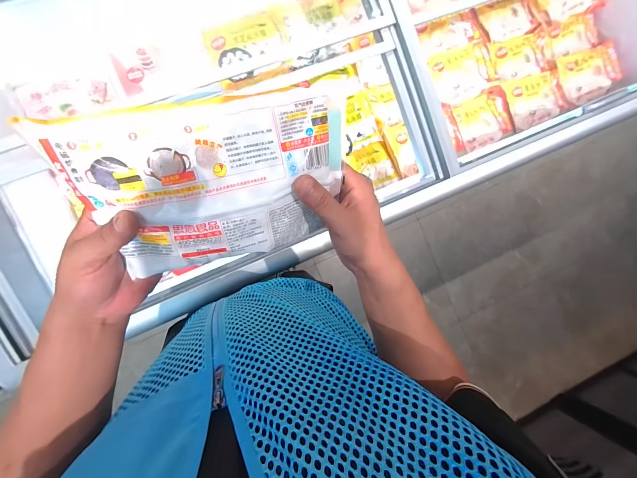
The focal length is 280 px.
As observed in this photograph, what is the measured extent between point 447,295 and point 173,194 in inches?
61.03

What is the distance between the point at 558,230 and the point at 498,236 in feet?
1.144

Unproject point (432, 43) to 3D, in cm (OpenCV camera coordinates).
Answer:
(37.5, -64.5, 93.3)

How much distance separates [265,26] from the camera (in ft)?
2.776

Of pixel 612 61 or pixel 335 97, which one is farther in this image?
pixel 612 61

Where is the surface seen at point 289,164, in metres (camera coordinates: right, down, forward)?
(-0.025, -0.064, 0.243)

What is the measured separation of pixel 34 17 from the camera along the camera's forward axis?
65.6cm

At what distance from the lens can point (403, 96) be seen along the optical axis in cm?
65.0

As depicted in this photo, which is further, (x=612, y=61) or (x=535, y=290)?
(x=535, y=290)

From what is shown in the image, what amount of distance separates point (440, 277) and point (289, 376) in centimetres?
142.9

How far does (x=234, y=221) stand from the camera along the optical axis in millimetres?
249

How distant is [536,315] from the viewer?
1.598 m

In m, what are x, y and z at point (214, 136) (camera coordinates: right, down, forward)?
(-0.081, -0.079, 0.220)

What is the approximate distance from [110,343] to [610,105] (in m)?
1.143

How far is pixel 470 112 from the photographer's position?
0.935m

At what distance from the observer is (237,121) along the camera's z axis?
22.2 cm

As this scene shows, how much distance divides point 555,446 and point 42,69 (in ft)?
8.307

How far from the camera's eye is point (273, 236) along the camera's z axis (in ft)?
0.913

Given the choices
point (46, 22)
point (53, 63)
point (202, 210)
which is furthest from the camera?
point (53, 63)

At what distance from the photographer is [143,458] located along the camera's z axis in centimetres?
19.9

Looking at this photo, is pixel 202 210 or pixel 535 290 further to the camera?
pixel 535 290

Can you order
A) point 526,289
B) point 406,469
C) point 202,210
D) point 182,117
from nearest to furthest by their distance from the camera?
point 406,469, point 182,117, point 202,210, point 526,289

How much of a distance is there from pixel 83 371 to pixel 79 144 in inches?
8.50
